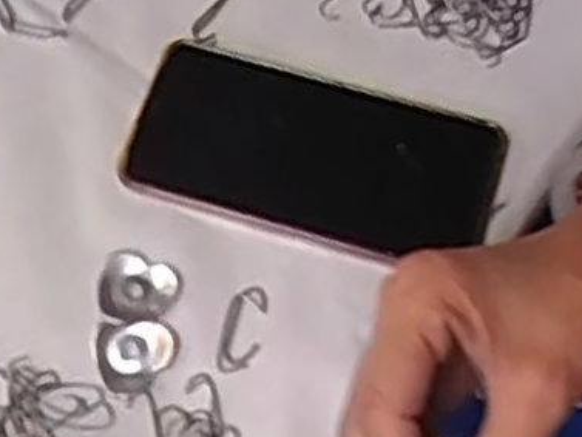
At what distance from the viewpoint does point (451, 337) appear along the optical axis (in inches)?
12.79

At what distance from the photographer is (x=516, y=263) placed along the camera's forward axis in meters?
0.334

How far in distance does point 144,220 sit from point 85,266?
0.109 feet

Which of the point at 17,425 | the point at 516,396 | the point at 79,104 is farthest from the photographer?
the point at 79,104

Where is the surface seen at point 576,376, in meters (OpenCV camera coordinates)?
(0.084, 0.046, 0.320)

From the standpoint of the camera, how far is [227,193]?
0.497m

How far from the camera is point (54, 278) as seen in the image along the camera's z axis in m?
0.492

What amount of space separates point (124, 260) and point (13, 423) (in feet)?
0.273

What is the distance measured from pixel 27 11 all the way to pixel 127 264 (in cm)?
14.2

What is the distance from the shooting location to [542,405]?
31.8cm

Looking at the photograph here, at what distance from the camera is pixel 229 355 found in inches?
18.79

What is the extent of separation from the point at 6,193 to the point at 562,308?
285 mm

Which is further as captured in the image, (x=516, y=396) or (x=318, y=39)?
(x=318, y=39)

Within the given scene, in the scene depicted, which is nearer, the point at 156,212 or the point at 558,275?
the point at 558,275

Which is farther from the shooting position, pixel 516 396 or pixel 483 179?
pixel 483 179

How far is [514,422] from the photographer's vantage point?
1.043 ft

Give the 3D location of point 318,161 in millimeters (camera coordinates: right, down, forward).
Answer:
(13, -26, 502)

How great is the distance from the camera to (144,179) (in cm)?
49.7

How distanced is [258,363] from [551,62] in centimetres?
19.9

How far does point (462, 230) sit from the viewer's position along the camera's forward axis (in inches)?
19.28

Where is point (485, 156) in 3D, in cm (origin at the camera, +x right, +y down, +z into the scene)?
(8.9, -2.8, 49.5)

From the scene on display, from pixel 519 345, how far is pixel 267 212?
19.4 cm

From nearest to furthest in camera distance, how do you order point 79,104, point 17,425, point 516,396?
point 516,396, point 17,425, point 79,104
